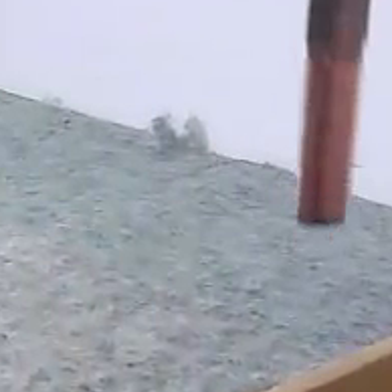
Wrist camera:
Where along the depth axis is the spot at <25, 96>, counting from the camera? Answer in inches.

23.7 in

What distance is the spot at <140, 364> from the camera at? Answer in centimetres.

30.4 cm

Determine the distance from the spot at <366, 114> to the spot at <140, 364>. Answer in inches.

8.6 in

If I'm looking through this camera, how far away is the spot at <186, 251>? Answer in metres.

0.393 m

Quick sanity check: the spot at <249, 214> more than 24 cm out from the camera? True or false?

True

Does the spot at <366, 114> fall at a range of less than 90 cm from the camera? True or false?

True

